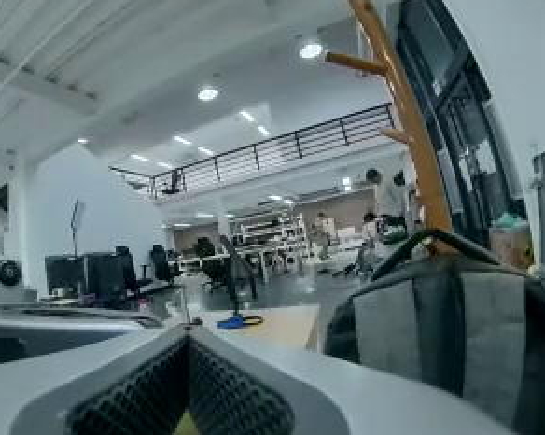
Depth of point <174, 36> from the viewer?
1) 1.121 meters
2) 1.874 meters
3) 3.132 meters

2)

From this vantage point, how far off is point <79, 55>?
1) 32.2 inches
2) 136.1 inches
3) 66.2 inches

3)

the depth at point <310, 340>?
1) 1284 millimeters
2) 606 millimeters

1)

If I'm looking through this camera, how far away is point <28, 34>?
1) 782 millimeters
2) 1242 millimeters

2)

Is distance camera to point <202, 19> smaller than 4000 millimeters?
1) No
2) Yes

2)

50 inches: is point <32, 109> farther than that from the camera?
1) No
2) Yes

2)

